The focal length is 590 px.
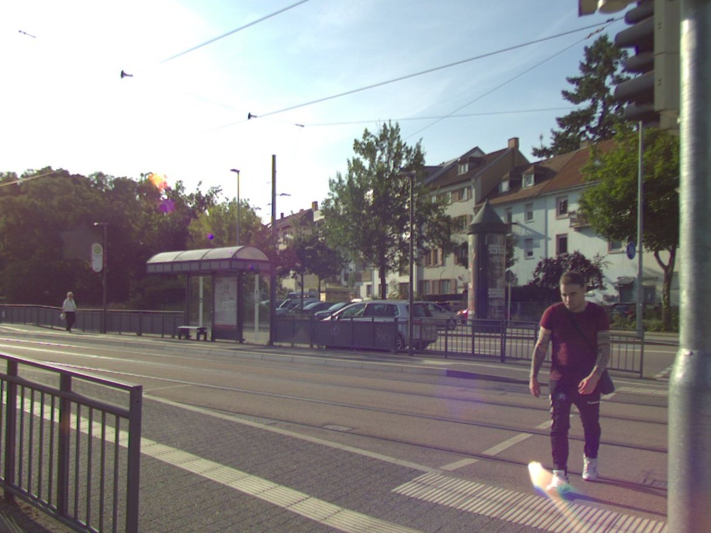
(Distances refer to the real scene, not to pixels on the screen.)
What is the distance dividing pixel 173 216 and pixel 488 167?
30721 mm

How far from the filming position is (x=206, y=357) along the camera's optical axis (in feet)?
49.5

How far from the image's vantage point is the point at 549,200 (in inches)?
1957

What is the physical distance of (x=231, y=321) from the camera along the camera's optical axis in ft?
63.0

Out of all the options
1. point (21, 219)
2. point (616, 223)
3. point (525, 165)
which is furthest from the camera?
point (525, 165)

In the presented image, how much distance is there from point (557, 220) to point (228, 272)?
118ft

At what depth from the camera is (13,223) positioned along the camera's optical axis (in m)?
41.9

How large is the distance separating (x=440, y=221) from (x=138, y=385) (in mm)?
44037

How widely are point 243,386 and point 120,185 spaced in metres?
37.9

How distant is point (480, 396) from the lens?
9431mm

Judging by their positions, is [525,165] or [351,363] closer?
[351,363]

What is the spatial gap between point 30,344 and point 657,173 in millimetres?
27115

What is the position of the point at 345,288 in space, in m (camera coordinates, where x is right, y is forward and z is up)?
(-1.45, 80.28, -2.97)

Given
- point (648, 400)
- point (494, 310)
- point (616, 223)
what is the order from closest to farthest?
point (648, 400), point (494, 310), point (616, 223)

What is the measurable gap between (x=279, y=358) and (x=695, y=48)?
12903 millimetres

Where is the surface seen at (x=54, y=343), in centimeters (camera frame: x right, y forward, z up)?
(-1059, 1959, -263)

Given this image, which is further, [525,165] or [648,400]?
[525,165]

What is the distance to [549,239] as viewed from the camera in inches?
1951

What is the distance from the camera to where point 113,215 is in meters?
42.6

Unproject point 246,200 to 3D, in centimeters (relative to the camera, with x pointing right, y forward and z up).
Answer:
(-898, 4807, 531)

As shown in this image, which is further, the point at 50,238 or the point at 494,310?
the point at 50,238

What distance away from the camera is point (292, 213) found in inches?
1392

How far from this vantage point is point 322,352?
1582 centimetres
